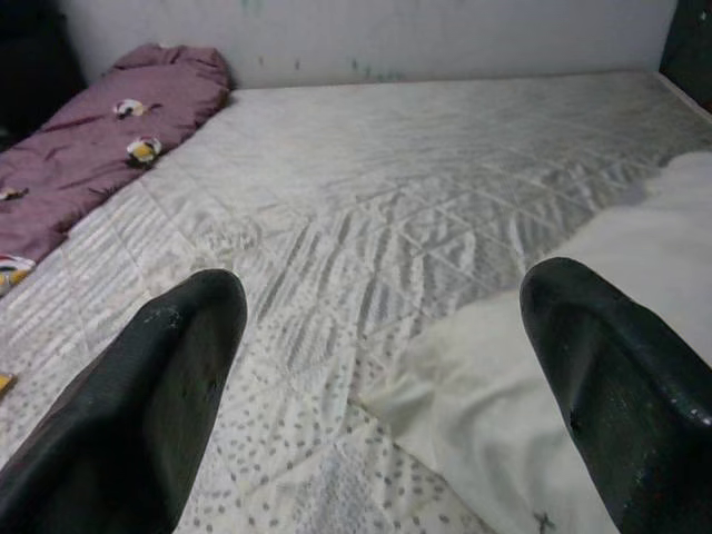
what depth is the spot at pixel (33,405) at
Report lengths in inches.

21.3 inches

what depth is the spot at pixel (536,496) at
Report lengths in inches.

12.8 inches

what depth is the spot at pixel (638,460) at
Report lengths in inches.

2.6 inches

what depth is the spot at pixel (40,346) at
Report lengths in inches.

24.5 inches

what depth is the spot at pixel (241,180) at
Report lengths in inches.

37.7 inches

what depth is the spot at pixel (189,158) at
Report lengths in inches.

42.6 inches

